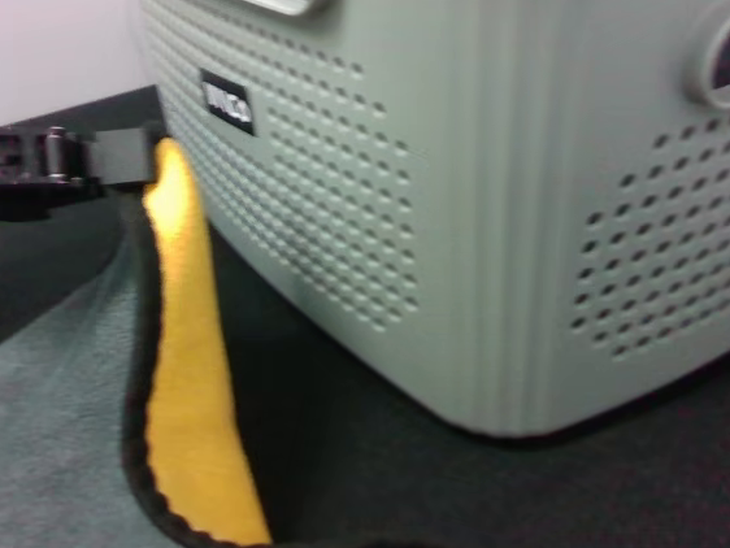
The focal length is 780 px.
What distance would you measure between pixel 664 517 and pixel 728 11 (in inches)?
6.29

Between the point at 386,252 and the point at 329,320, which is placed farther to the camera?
the point at 329,320

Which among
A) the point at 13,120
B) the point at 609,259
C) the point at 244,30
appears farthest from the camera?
the point at 13,120

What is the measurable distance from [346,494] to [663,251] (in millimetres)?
137

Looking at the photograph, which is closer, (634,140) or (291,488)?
(634,140)

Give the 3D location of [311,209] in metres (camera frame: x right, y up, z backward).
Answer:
(-0.022, 0.026, -0.314)

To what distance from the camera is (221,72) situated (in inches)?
13.38

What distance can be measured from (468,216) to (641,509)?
0.119m

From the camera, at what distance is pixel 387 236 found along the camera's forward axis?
275 mm

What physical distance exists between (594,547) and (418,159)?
137mm

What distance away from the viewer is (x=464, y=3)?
0.204m

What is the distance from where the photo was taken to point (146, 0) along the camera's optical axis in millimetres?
406

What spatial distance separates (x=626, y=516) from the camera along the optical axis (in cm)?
26.6

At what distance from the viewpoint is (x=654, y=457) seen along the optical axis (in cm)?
28.9

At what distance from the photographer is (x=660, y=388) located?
1.055 ft

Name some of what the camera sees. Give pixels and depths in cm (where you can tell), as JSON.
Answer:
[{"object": "orange-yellow underside", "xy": [191, 407]}, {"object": "box wall", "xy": [450, 172], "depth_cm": 23.6}]

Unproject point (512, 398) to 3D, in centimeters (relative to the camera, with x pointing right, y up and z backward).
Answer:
(5.2, -4.4, -27.9)

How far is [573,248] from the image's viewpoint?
24.4cm
